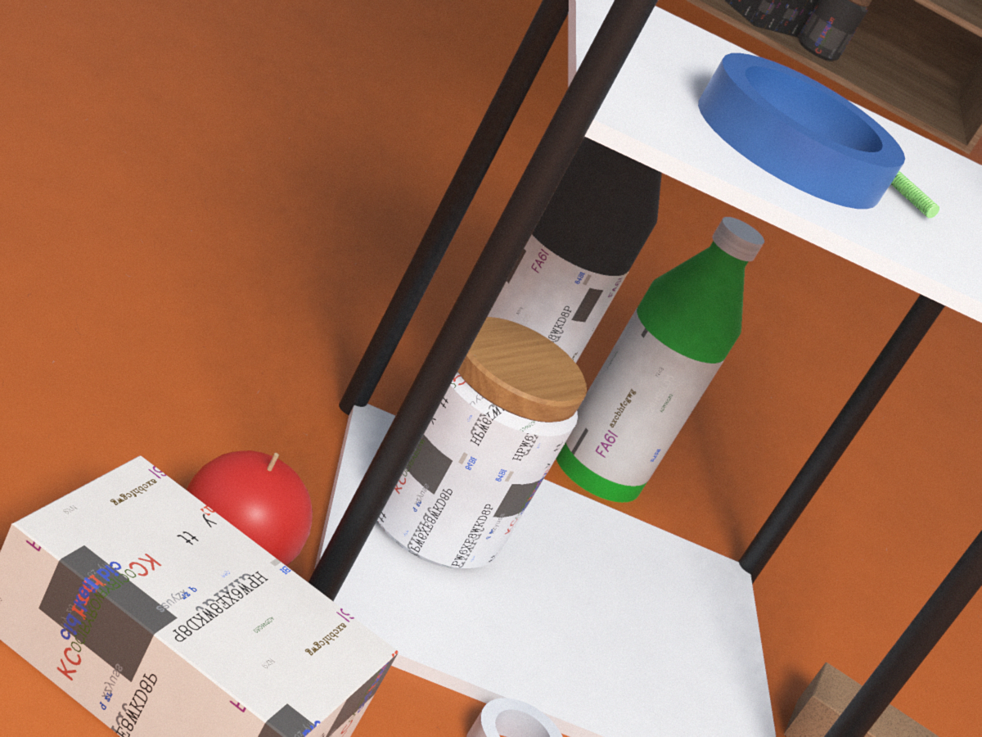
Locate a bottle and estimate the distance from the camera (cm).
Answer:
(660, 368), 107.4 cm

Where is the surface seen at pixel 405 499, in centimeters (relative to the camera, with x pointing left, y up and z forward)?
(4.8, -7.3, 94.4)

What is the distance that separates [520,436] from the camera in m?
0.911

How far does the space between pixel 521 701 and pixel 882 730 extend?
0.782ft

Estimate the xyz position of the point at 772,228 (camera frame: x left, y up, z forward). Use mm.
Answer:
(-287, 142, 1717)

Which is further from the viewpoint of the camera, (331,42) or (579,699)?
(331,42)

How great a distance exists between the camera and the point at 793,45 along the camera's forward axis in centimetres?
235.6

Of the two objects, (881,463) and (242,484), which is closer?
(242,484)

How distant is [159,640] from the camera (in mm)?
732

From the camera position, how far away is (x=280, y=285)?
1.162m

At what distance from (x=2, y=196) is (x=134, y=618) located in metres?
0.451

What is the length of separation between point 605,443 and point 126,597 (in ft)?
1.428

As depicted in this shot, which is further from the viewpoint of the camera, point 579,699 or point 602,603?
point 602,603

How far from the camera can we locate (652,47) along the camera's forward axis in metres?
0.867

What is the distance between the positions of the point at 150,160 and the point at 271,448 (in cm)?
32.5

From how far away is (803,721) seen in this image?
3.234 feet

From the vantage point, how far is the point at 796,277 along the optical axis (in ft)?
5.359

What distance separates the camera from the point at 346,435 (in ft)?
3.396
